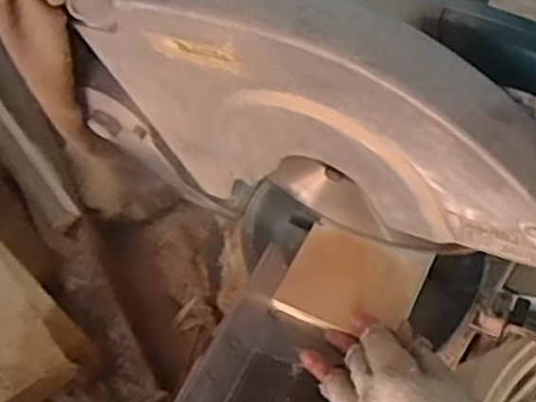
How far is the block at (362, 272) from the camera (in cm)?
59.7
